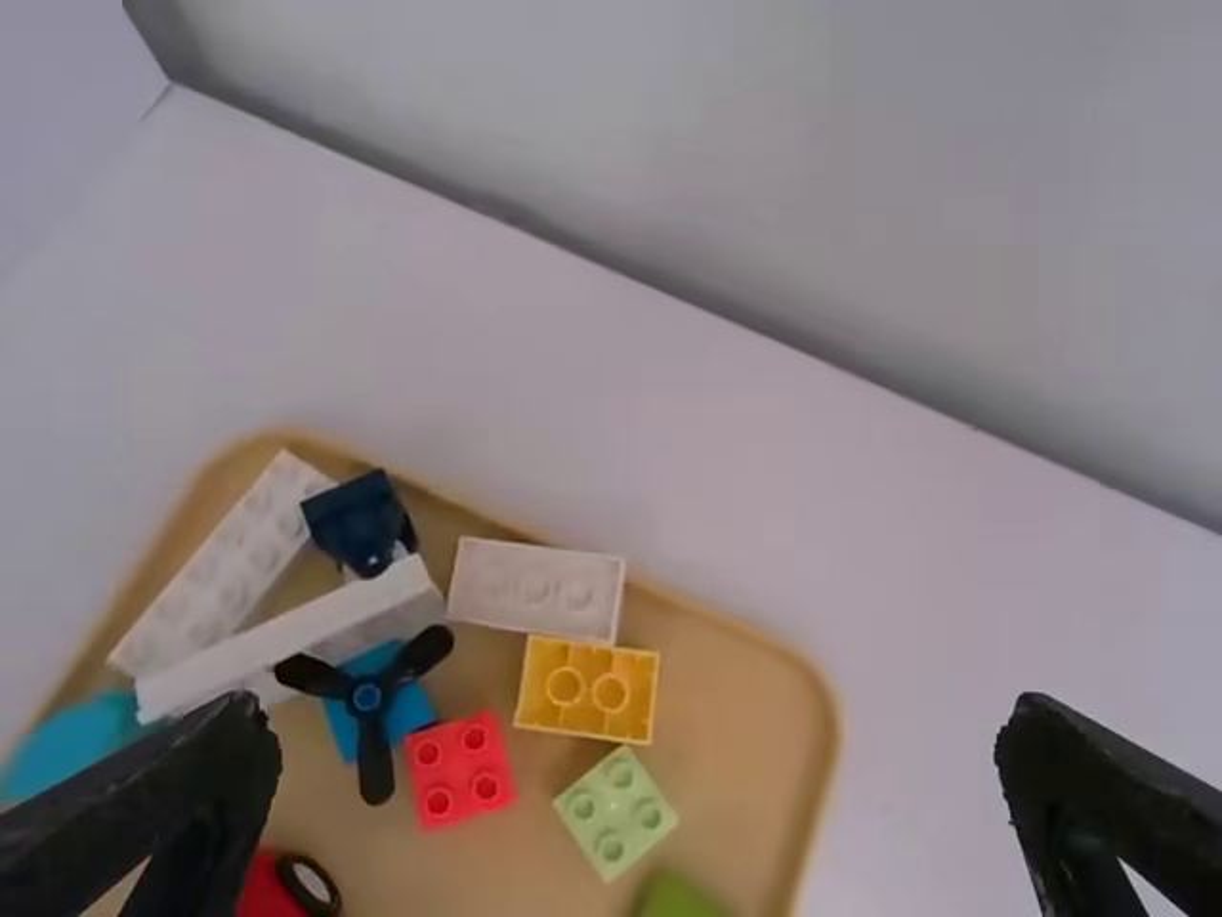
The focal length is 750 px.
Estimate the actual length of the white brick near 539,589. 65 millimetres
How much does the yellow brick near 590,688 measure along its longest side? 48 millimetres
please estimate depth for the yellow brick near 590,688 266 millimetres
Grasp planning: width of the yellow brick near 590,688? 31 millimetres
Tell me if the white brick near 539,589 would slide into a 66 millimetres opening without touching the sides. Yes
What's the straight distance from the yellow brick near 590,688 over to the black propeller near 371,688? 76 millimetres
